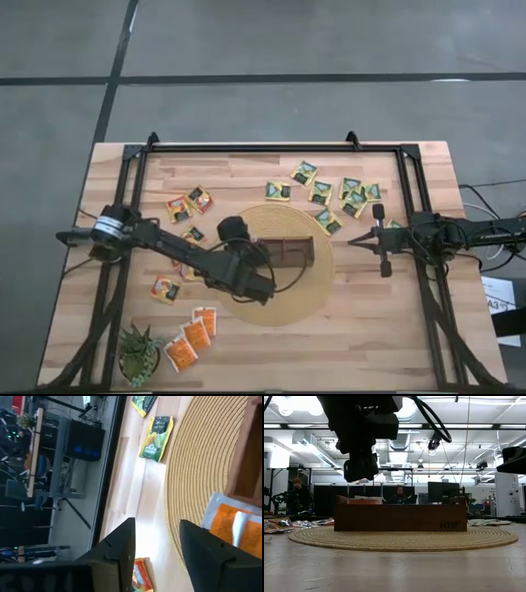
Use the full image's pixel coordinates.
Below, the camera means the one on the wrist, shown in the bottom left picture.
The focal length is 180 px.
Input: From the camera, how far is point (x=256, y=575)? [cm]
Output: 4 centimeters, roughly.
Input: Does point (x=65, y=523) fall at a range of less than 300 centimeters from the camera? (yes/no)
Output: no
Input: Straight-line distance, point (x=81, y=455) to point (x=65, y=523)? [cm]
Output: approx 202 centimeters
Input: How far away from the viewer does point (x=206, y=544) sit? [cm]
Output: I'd say 7 centimeters.
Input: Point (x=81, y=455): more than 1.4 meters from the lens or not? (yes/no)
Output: yes
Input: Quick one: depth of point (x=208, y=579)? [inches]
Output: The depth is 3 inches.
